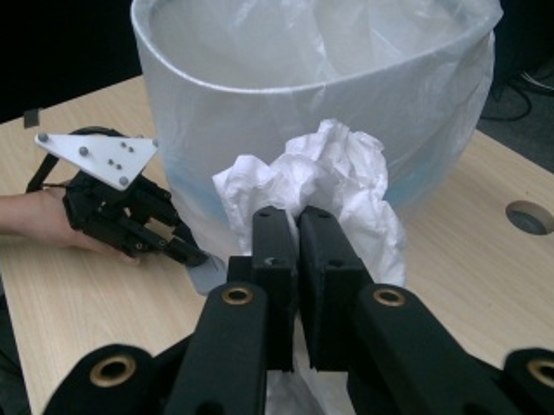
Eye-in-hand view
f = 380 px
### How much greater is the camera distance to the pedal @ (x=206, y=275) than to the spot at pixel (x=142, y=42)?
17.0 centimetres.

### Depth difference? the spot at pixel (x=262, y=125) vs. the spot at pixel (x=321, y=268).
9.9 centimetres.

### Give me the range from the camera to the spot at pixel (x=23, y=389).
38.9 centimetres.

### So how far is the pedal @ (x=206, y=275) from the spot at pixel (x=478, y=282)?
26.5 centimetres.

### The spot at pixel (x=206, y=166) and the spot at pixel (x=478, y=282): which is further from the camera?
The spot at pixel (x=478, y=282).

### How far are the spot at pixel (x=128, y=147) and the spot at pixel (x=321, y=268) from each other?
26.0 centimetres.

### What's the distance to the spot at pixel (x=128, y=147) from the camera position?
29.5 centimetres.

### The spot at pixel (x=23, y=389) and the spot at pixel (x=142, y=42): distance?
40.3 centimetres.

